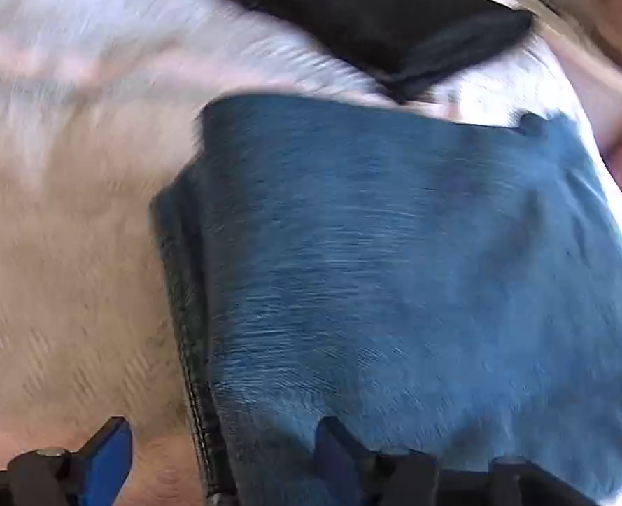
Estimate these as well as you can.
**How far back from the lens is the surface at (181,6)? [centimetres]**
48.7

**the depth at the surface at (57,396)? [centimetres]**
25.1

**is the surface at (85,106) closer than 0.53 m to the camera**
yes

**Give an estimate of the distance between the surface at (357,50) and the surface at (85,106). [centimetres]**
26.3

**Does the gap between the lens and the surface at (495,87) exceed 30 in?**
no

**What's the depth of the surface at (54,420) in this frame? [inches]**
9.6

